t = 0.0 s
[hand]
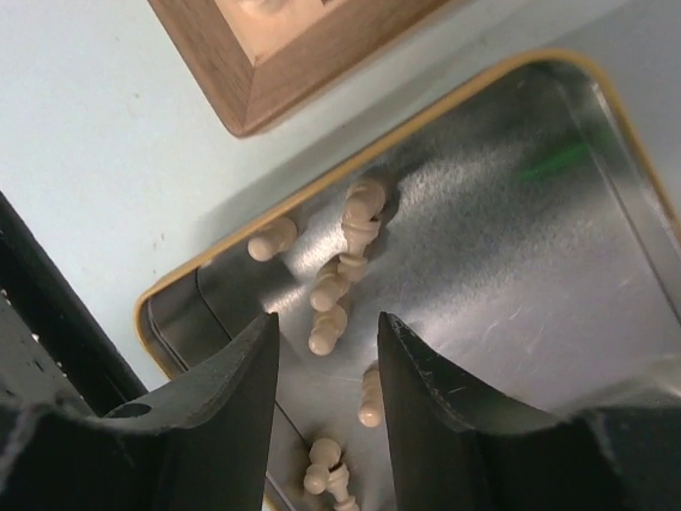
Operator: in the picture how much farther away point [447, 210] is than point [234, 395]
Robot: 4.5 inches
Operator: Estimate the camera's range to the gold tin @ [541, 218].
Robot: 7.5 inches
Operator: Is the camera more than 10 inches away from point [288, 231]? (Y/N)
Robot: N
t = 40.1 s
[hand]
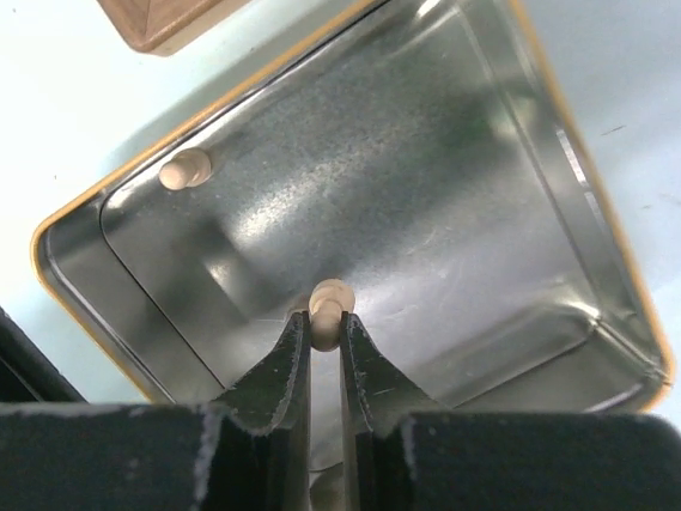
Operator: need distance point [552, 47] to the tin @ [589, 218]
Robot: 2.9 inches
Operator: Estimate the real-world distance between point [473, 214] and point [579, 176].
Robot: 2.1 inches
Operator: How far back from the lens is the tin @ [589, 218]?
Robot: 6.9 inches
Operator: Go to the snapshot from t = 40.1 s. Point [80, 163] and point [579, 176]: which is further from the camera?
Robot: point [80, 163]
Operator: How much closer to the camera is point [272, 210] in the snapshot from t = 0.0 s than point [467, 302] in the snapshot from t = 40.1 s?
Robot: 2.6 inches
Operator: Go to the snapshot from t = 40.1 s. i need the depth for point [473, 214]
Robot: 8.2 inches
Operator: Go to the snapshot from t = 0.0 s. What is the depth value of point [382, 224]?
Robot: 8.0 inches
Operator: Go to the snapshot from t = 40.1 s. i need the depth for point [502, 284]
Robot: 8.7 inches
